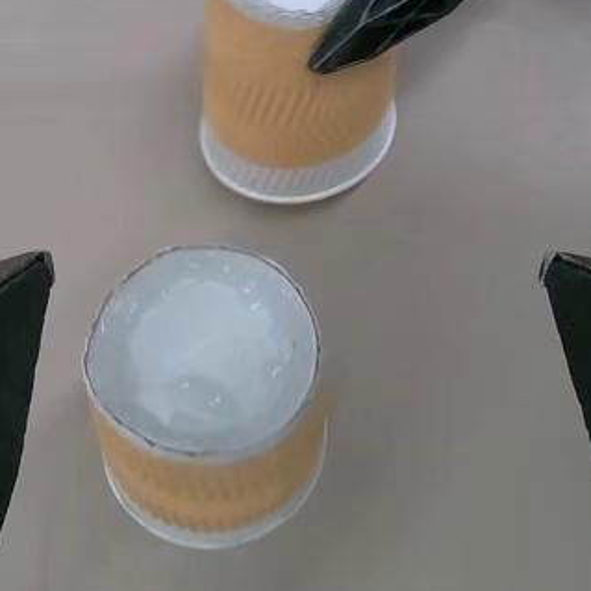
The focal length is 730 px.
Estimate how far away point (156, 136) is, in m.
0.29
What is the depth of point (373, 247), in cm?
26.2
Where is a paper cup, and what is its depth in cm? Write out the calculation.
Location: (202, 351)
Edges: (91, 406), (318, 389)
Apparent size = sqrt((318 - 91)^2 + (406 - 389)^2) = 228 px
Actual size ≈ 4.9 cm
Distance = focal length * actual size / apparent size = 730 * 4.9 / 228 = 15.7 cm
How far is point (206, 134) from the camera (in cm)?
27.3
